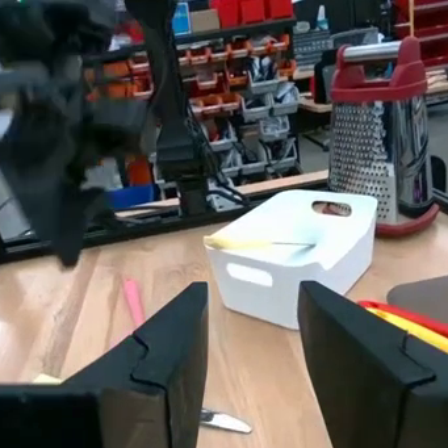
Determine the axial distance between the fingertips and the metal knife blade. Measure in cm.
17 cm in the pointing direction.
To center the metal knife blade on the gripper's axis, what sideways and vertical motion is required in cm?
Approximately 0 cm left and 22 cm down.
